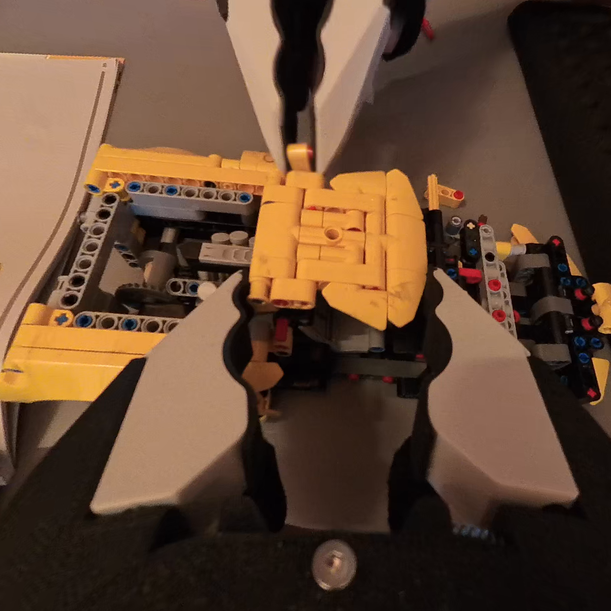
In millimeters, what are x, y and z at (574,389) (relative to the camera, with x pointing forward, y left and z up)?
(156, -122, -38)

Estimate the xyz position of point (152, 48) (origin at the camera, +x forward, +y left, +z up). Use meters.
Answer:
(0.282, 0.108, 0.186)

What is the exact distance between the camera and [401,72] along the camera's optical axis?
277 millimetres

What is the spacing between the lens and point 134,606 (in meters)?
0.05

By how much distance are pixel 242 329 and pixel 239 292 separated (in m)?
0.02

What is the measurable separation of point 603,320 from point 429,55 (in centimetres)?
24.4

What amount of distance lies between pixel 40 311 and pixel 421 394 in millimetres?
139

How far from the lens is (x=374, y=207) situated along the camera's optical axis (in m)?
0.14

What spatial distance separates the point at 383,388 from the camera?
177mm

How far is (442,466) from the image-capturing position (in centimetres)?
6.8

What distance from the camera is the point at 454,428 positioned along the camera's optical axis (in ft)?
0.23

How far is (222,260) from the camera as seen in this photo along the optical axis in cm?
15.3

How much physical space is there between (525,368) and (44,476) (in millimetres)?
98

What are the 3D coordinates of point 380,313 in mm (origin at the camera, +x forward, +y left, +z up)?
(122, -26, -2)

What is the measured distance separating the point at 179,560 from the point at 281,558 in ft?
0.04

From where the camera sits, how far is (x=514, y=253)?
0.589ft

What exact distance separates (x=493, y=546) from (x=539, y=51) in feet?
1.15

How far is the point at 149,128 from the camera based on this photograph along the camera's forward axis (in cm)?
24.8
